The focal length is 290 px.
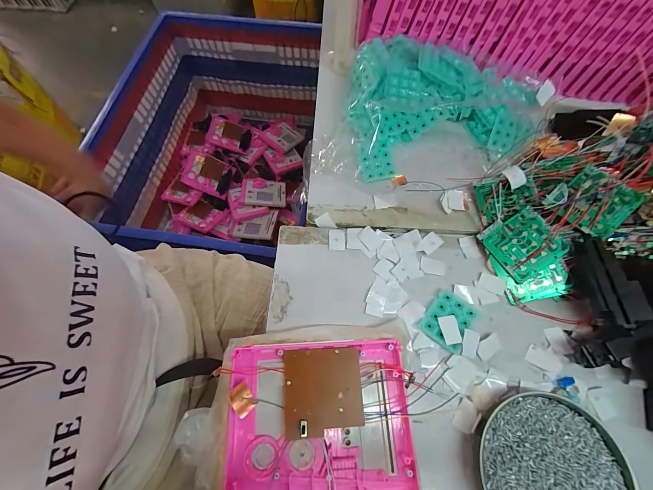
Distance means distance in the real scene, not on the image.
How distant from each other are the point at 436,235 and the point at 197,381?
358mm

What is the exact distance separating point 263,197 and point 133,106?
47.3 centimetres

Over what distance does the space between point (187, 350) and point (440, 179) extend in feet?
1.313

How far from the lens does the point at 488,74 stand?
41.4cm

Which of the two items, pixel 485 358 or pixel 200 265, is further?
pixel 200 265

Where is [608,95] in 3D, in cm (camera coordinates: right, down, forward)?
(41.8, -22.1, 43.0)

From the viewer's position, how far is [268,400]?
0.909 feet

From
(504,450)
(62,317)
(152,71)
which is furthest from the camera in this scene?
(152,71)

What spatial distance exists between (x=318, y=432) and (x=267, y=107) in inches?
49.98

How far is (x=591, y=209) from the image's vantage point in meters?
0.336

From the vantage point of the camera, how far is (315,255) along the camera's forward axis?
1.208 ft

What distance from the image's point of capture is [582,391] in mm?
306

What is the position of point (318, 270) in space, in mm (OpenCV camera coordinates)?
(-10, 32, 361)

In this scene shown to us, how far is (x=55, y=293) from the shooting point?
19.2 centimetres

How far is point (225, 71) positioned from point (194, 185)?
49.0 cm

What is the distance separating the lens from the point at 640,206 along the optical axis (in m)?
0.328

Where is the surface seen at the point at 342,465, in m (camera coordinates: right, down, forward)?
(0.014, 0.194, 0.254)

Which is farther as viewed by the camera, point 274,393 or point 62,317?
point 274,393

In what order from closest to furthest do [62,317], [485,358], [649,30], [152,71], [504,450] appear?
[62,317]
[504,450]
[485,358]
[649,30]
[152,71]

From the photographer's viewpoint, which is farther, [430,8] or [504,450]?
[430,8]

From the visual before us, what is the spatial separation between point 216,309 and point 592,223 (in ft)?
1.567

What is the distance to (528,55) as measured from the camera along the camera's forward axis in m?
0.410

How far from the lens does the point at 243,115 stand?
51.44 inches
